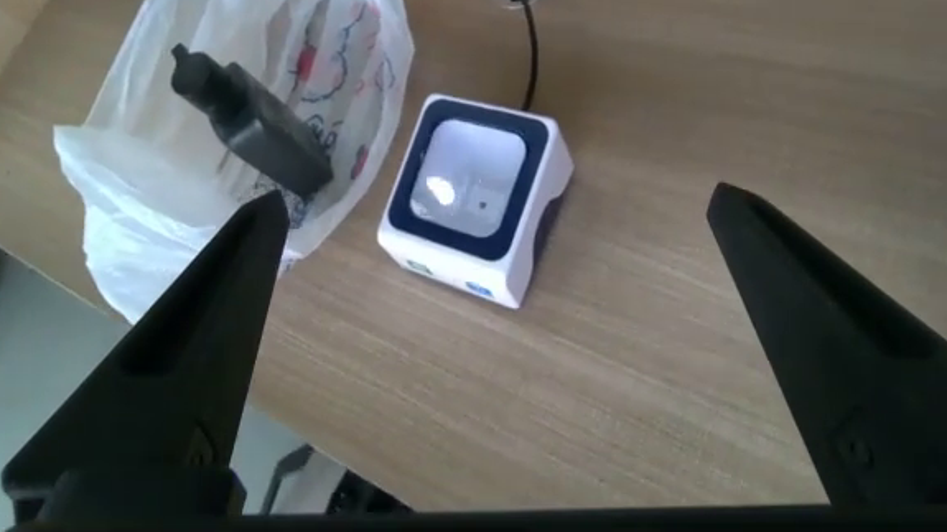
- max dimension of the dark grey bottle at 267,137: 0.140 m
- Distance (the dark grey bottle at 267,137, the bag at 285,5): 0.198 m
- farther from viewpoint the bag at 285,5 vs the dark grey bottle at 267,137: the bag
